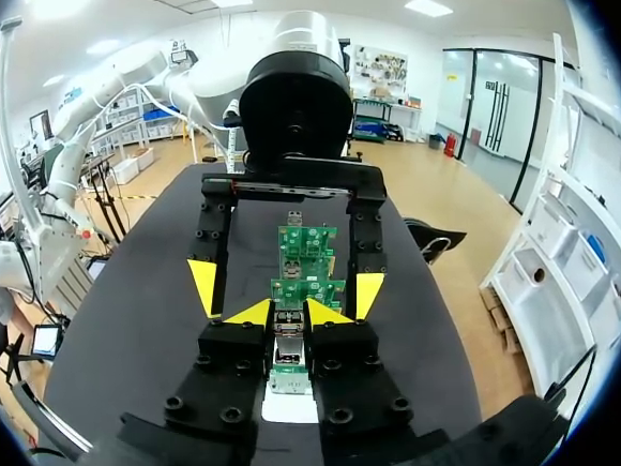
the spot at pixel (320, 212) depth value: 0.535 meters
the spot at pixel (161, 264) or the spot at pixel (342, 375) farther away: the spot at pixel (161, 264)
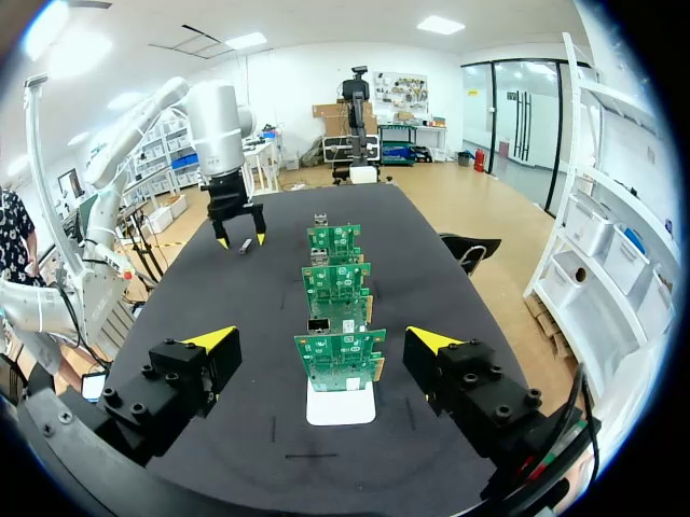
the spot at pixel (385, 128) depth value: 3.599 meters
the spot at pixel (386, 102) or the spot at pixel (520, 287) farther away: the spot at pixel (386, 102)
